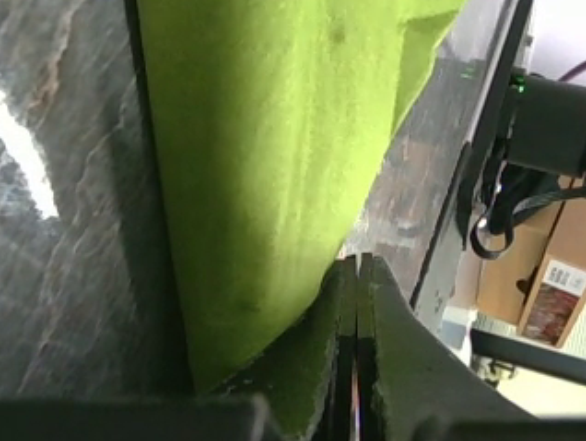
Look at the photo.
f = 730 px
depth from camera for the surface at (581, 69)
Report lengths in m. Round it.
0.79 meters
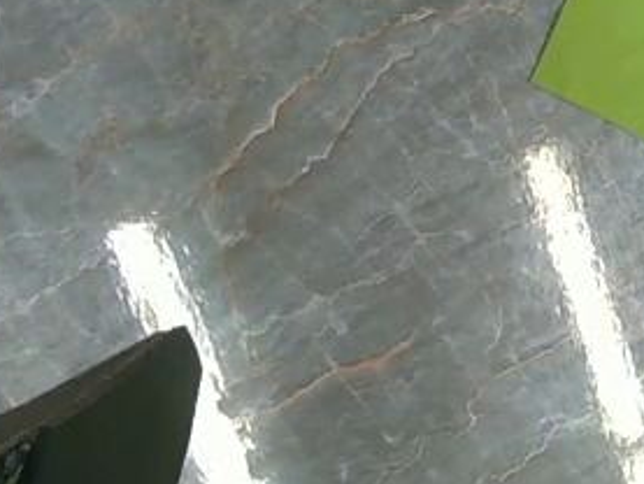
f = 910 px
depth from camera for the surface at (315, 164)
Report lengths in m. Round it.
0.34 meters
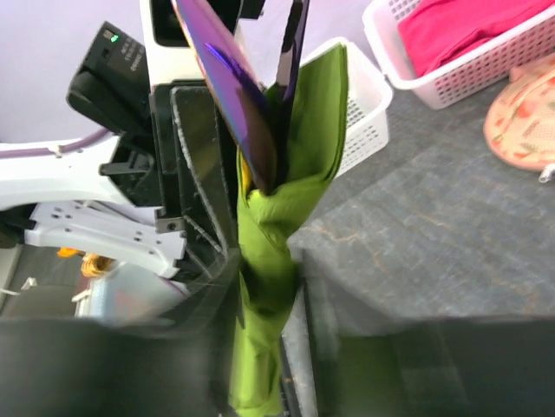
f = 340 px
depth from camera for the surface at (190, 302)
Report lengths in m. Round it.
0.09 meters
